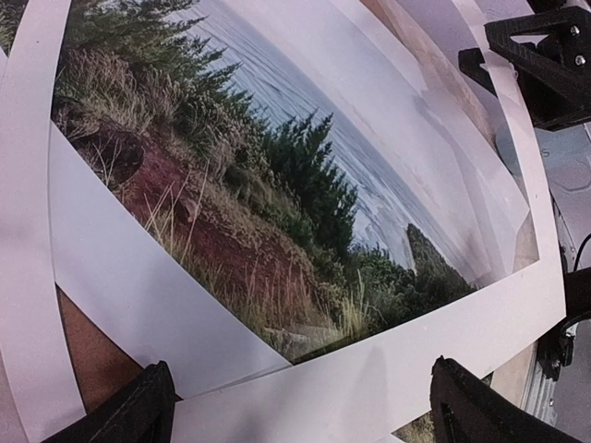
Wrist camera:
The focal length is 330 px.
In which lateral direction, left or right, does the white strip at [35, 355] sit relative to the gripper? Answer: Left
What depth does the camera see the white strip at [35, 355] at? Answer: 7.6 centimetres
